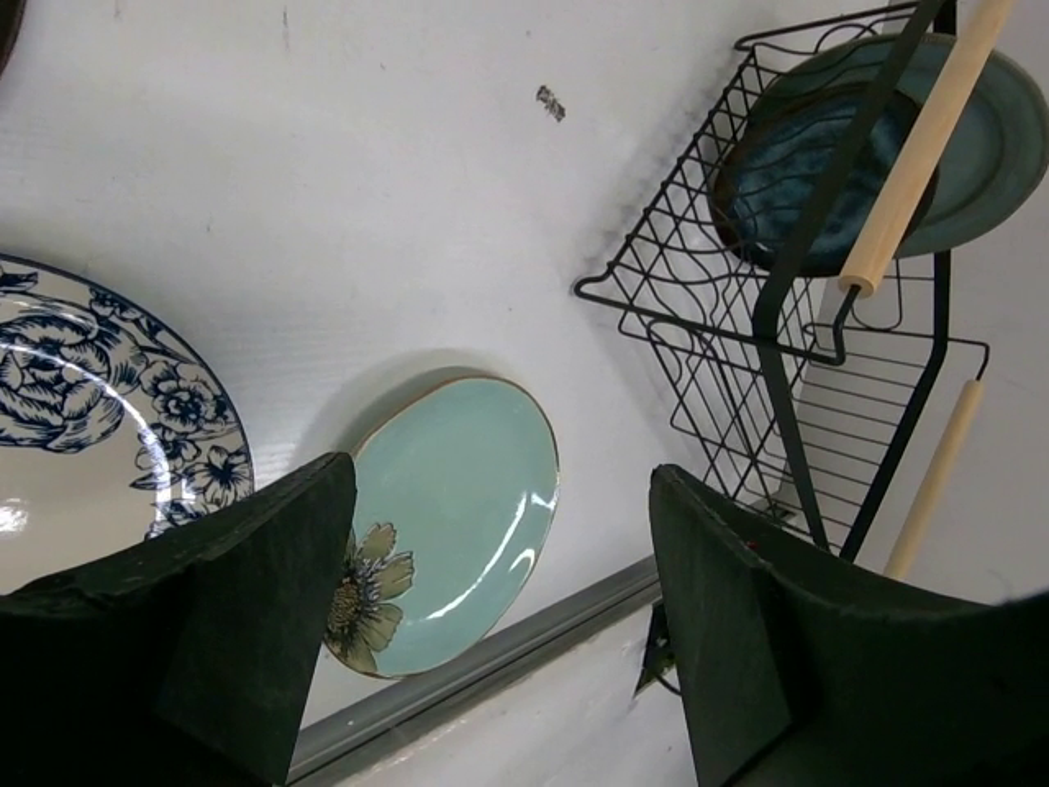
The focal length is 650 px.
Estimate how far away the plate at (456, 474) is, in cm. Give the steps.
True size ≈ 19.5 cm
Edges: (423, 669), (473, 377)
Size in pixels = √((473 - 423)² + (669 - 377)²) = 296 px
Distance = focal length · true size / size in pixels = 650 · 19.5 / 296 = 42.8 cm
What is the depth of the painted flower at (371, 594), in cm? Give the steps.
True size ≈ 8.6 cm
Edges: (352, 668), (390, 523)
Size in pixels = √((390 - 352)² + (668 - 523)²) = 150 px
Distance = focal length · true size / size in pixels = 650 · 8.6 / 150 = 37.3 cm
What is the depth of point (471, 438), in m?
0.41
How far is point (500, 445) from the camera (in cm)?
43.1
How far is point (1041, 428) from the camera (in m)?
0.75
